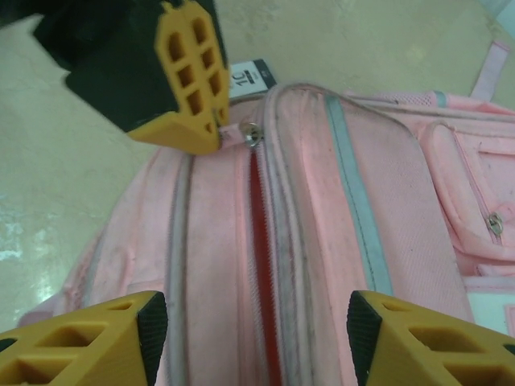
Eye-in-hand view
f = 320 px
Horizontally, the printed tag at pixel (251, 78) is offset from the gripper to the left.
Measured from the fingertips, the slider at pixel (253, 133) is 8.5 cm away.
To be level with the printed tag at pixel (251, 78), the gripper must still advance 32.5 cm.
